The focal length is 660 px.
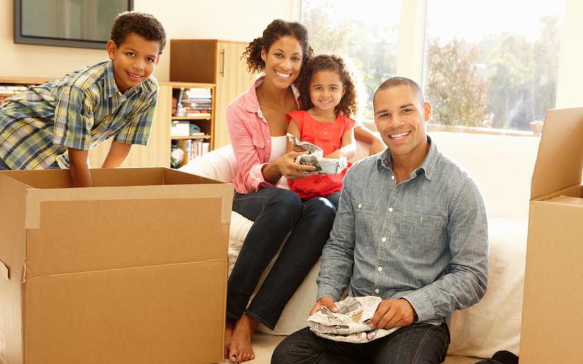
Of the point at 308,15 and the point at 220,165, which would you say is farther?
the point at 308,15

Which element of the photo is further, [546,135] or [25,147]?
[25,147]

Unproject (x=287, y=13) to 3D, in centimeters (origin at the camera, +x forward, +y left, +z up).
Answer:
(595, 3, 152)

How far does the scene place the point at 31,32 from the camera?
4480 millimetres

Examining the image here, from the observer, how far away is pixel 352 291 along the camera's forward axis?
1915 mm

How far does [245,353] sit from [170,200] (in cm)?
63

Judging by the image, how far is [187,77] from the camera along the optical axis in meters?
5.20

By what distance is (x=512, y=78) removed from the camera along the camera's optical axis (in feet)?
14.7

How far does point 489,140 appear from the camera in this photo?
2783mm

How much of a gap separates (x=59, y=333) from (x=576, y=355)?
3.76 feet

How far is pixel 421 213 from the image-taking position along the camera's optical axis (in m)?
1.80

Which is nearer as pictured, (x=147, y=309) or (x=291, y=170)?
(x=147, y=309)

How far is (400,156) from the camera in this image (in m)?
1.87

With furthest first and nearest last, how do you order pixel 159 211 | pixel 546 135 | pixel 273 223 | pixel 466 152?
pixel 466 152 > pixel 273 223 > pixel 159 211 > pixel 546 135

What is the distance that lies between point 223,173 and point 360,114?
0.63 meters

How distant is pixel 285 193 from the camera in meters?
2.21

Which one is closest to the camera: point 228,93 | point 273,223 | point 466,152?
point 273,223

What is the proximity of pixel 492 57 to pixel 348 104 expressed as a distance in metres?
2.33

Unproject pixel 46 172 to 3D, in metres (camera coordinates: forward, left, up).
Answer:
(1.89, 0.70, 0.03)

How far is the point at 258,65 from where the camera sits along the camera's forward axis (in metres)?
2.72

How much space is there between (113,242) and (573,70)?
3.25 metres

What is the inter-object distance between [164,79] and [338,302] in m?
3.85

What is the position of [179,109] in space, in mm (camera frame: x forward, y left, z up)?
(4938, 842, 539)
